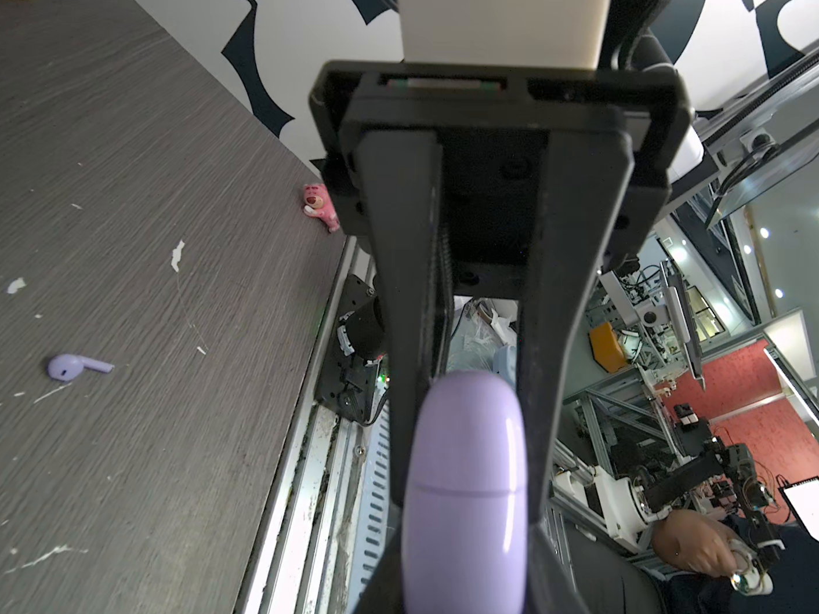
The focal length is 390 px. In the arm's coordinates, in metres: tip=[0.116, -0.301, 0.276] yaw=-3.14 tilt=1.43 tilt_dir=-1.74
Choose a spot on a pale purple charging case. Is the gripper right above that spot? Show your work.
Pale purple charging case: at (479, 490)
Spot straight below the gripper: below the image
Error right in the image ≈ -0.030 m
Error up in the image ≈ -0.008 m (as if seen from straight overhead; perspective puts the point's pixel above the landing spot)
Image right, in the arm's axes = (cos(yaw), sin(yaw)) = (cos(-3.14), sin(-3.14)) = (-1.000, -0.002)
Image up, in the arm's axes = (-sin(yaw), cos(yaw)) = (0.002, -1.000)
Move = error right × image right + error up × image up = -0.030 × (-1.000, -0.002) + (-0.008) × (0.002, -1.000) = (0.030, 0.008) m
Goal = tip + move = (0.116, -0.301) + (0.030, 0.008) = (0.146, -0.293) m
Length of the move = √(0.030² + 0.008²) = 0.031 m
Lined up (within 0.02 m)? 0.031 ≥ 0.02, so no
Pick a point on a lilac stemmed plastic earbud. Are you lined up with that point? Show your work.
Lilac stemmed plastic earbud: at (66, 367)
Spot straight below the gripper: below the image
Error right in the image ≈ -0.099 m
Error up in the image ≈ 0.138 m
Image right, in the arm's axes = (cos(yaw), sin(yaw)) = (cos(-3.14), sin(-3.14)) = (-1.000, -0.002)
Image up, in the arm's axes = (-sin(yaw), cos(yaw)) = (0.002, -1.000)
Move = error right × image right + error up × image up = -0.099 × (-1.000, -0.002) + 0.138 × (0.002, -1.000) = (0.099, -0.138) m
Goal = tip + move = (0.116, -0.301) + (0.099, -0.138) = (0.215, -0.439) m
Length of the move = √(0.099² + (-0.138)²) = 0.170 m
Lined up (within 0.02 m)? 0.170 ≥ 0.02, so no
